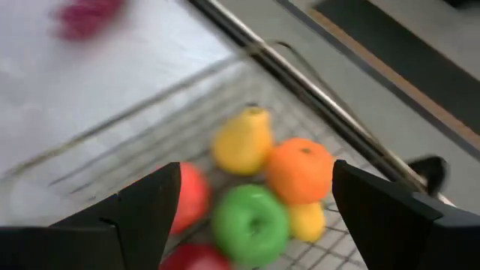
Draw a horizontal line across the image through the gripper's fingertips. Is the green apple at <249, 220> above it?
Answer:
no
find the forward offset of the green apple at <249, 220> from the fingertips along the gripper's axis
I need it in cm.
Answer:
9.4 centimeters
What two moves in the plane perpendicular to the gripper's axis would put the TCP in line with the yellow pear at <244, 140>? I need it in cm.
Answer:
left by 0.5 centimeters / down by 4.2 centimeters
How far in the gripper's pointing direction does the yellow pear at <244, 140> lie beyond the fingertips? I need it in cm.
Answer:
14.5 centimeters
